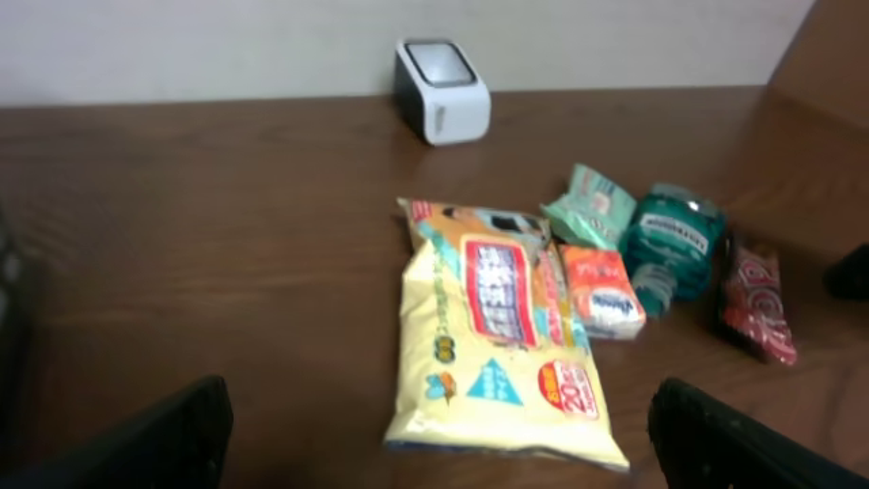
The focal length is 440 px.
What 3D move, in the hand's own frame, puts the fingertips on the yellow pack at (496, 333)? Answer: 37 mm right / 96 mm down / 150 mm forward.
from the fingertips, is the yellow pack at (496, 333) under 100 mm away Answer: No.
